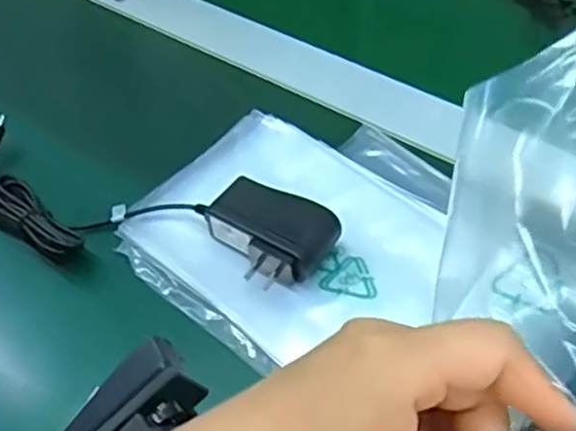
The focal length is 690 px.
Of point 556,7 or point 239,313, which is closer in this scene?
point 239,313

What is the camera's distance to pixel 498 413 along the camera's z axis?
8.76 inches

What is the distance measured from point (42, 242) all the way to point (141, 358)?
0.177 meters

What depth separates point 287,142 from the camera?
1.560 ft

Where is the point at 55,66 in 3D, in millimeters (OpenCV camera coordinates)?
(-257, -164, 762)

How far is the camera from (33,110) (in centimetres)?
76.9

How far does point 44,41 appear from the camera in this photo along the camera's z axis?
73.7 cm

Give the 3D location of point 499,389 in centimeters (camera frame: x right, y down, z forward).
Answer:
(6.3, 5.2, 20.5)

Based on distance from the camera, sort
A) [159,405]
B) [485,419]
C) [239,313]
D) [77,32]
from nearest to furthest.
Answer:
1. [485,419]
2. [159,405]
3. [239,313]
4. [77,32]

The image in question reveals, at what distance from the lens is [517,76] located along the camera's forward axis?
29.3 cm

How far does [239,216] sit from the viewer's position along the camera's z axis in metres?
0.408

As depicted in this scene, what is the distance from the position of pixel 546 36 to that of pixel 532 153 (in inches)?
14.78

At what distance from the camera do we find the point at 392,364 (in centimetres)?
20.0

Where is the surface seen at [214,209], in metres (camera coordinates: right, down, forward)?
(-0.044, -0.003, 0.413)

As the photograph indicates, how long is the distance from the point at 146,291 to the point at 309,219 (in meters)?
0.105

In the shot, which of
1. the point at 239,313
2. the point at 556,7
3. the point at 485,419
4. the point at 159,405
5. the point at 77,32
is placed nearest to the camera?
the point at 485,419

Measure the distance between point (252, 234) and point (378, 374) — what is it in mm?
211

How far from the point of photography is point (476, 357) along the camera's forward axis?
0.661 ft

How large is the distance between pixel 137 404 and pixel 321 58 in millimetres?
518

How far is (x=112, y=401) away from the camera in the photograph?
0.876ft

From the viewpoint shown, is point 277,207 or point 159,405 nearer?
point 159,405

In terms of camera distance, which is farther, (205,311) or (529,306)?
(205,311)
